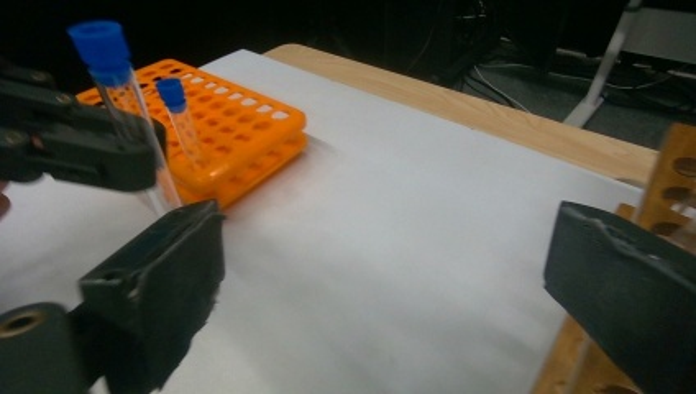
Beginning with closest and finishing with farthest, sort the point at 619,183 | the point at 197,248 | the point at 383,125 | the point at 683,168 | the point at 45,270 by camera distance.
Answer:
the point at 197,248 → the point at 683,168 → the point at 45,270 → the point at 619,183 → the point at 383,125

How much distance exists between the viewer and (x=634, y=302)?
0.066 m

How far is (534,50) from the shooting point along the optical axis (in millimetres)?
1539

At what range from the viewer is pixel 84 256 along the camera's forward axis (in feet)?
0.926

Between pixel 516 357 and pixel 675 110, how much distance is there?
1.775 meters

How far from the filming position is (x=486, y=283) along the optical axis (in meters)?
0.242

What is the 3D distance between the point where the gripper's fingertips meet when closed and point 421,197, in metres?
0.200

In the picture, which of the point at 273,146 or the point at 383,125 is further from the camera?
the point at 383,125

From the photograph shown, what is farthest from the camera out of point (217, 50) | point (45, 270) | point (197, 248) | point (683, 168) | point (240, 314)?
point (217, 50)

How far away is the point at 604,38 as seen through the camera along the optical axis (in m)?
1.698

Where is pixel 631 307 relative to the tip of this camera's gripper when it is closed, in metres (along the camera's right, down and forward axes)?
(0.044, 0.014, -0.046)

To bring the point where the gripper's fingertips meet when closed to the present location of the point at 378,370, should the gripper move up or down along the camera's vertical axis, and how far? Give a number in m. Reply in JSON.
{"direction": "down", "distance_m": 0.094}

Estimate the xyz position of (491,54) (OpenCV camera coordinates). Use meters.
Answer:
(0.781, -0.766, 1.922)

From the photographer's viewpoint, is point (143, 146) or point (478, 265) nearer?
point (143, 146)

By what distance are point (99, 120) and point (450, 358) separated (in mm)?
221

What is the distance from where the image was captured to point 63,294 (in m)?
0.258

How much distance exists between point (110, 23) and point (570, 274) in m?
0.164

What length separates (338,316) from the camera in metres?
0.233

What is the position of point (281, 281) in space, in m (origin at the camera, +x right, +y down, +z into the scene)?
(-0.047, 0.061, 0.254)

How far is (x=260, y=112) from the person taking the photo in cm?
33.8

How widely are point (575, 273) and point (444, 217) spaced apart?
0.695ft

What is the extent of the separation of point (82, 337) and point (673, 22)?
1.717m

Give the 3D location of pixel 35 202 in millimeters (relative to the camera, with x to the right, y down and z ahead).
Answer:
(-293, 6, 333)

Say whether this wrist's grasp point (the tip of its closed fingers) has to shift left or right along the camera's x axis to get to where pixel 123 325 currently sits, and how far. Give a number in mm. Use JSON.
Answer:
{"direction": "left", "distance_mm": 43}

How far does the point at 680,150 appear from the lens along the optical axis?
0.198 m

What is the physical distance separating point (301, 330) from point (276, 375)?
1.16 inches

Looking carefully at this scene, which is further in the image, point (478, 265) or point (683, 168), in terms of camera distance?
point (478, 265)
